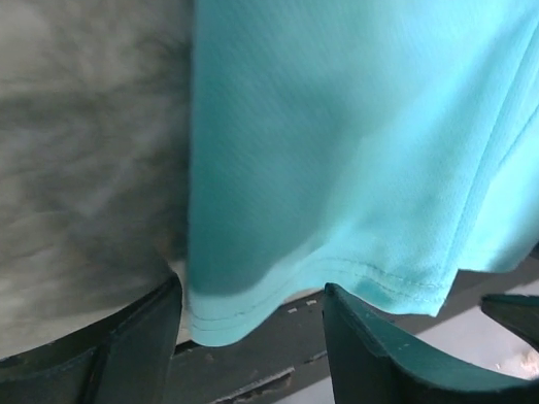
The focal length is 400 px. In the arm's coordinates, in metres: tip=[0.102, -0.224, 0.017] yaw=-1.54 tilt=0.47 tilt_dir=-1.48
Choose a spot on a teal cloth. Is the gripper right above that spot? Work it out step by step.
Teal cloth: at (392, 141)
Where the gripper would land: (249, 290)
Error right in the image ≈ 0.055 m
Error up in the image ≈ 0.046 m
Image right, in the arm's axes = (cos(yaw), sin(yaw)) = (cos(-1.54), sin(-1.54)) = (0.031, -1.000)
Image up, in the arm's axes = (-sin(yaw), cos(yaw)) = (1.000, 0.031)
Move = error right * image right + error up * image up = 0.055 * (0.031, -1.000) + 0.046 * (1.000, 0.031) = (0.048, -0.054) m
Goal = tip + move = (0.102, -0.224) + (0.048, -0.054) = (0.150, -0.278) m
Length of the move = sqrt(0.048^2 + (-0.054)^2) = 0.072 m
Lined up (within 0.02 m)? 0.072 >= 0.02, so no
